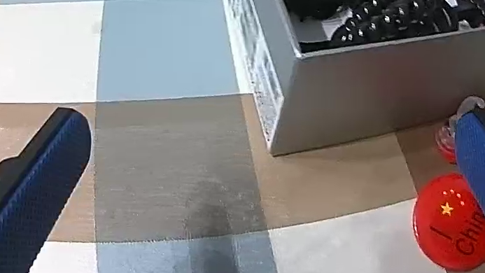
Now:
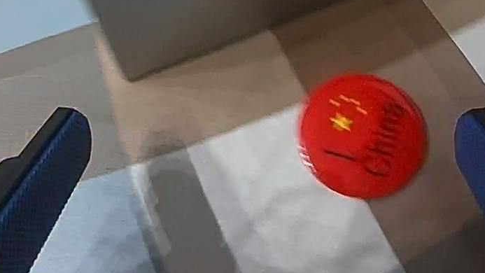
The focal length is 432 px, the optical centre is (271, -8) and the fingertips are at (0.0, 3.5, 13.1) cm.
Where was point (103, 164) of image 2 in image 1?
[243, 223]
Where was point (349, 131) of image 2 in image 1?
[451, 217]
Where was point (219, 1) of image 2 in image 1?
[364, 109]
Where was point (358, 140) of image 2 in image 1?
[455, 224]
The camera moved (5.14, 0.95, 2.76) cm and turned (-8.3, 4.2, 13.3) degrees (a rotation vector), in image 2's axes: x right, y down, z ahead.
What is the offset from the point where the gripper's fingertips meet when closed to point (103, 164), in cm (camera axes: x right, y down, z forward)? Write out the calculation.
Match in image 1: (243, 223)
Lens distortion: too large to triangulate
Estimated depth ~ 12.7 cm
Right of the camera ~ -5.6 cm
Down from the camera ~ 5.7 cm
Offset = (right, down, depth) - fingertips = (-5.6, 5.7, 12.7) - (0.0, 3.5, 13.1) = (-5.6, 2.2, -0.4) cm
Is that point where the fingertips would close? no
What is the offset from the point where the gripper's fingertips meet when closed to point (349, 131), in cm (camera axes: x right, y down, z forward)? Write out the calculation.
Match in image 1: (451, 217)
Lens distortion: too large to triangulate
Estimated depth ~ 13.1 cm
Right of the camera ~ 2.5 cm
Down from the camera ~ 4.5 cm
Offset = (right, down, depth) - fingertips = (2.5, 4.5, 13.1) - (0.0, 3.5, 13.1) = (2.5, 1.0, 0.0) cm
Is that point where the fingertips would close? maybe
